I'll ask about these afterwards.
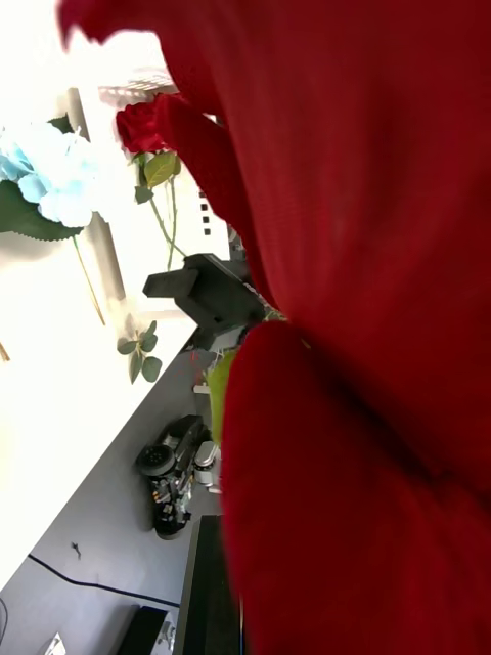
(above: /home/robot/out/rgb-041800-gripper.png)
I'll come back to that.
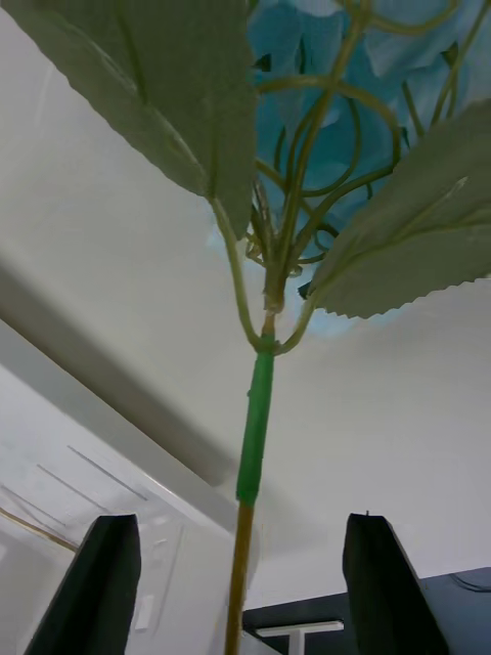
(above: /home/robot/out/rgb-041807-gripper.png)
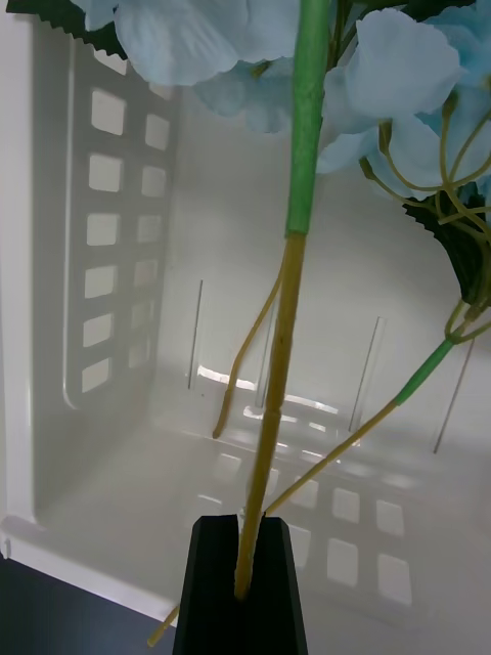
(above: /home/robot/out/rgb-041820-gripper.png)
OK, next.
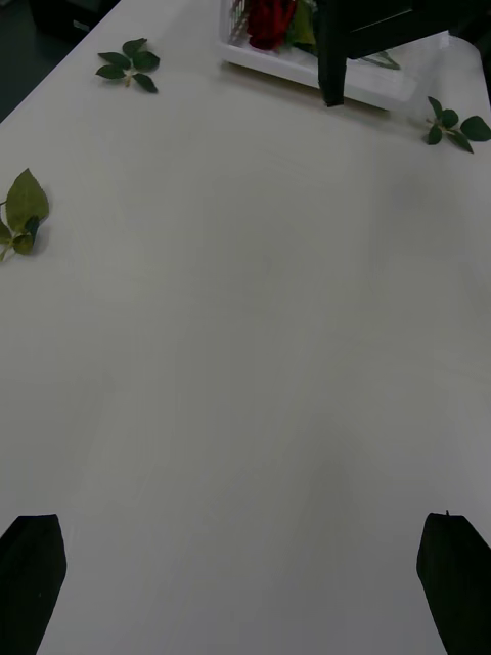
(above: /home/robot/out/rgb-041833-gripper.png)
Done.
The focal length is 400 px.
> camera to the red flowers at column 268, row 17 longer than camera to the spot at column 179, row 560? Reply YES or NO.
YES
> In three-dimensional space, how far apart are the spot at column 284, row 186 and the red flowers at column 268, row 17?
I'd say 34.6 cm.
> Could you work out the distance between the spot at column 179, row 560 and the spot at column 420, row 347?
32.6 cm
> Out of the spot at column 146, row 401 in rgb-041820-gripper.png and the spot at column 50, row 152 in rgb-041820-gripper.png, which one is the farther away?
The spot at column 146, row 401 in rgb-041820-gripper.png sits farther back.
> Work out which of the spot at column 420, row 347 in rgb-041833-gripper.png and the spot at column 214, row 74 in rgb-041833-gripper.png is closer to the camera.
The spot at column 420, row 347 in rgb-041833-gripper.png is nearer.
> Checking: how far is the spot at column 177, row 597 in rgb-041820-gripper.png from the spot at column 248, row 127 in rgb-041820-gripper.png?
Approximately 22.9 cm.
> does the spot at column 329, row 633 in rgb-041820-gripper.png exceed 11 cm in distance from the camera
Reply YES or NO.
YES
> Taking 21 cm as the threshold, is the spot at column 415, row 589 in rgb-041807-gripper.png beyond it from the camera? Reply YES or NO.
NO
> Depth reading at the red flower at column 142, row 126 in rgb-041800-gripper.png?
59.1 cm, roughly.
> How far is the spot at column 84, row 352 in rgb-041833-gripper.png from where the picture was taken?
38.1 cm, roughly.
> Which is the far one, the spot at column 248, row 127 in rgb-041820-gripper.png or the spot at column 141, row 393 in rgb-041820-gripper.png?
The spot at column 141, row 393 in rgb-041820-gripper.png sits farther back.
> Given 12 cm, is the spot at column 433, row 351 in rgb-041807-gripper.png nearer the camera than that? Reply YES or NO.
NO
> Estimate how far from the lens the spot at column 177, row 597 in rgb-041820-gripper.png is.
Around 17.4 cm.
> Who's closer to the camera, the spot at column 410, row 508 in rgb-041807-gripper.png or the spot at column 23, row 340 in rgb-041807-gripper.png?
The spot at column 23, row 340 in rgb-041807-gripper.png is nearer the lens.
